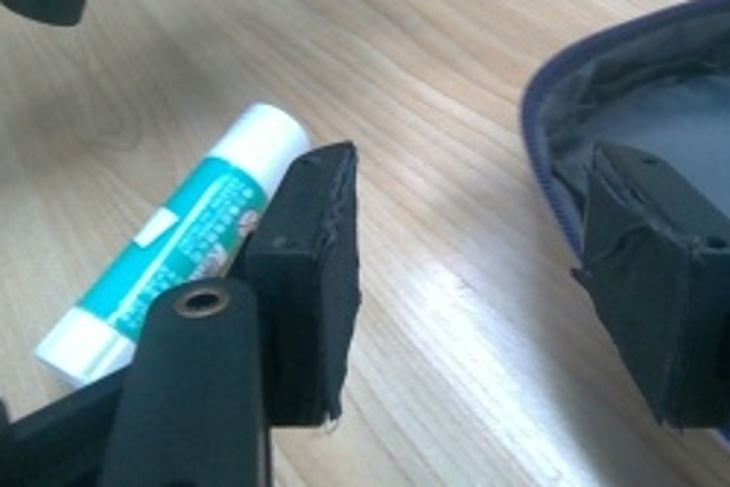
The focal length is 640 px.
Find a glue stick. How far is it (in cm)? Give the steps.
Position in the image: (185, 243)
Edge pixels: (70, 377), (294, 123)
Size in the image = sqrt((294 - 70)**2 + (377 - 123)**2) = 339 px
Physical size ~ 9.4 cm
Depth = focal length * physical size / size in the image = 640 * 9.4 / 339 = 17.7 cm
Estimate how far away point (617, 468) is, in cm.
14.6
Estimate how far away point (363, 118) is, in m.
0.234
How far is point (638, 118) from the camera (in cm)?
20.2
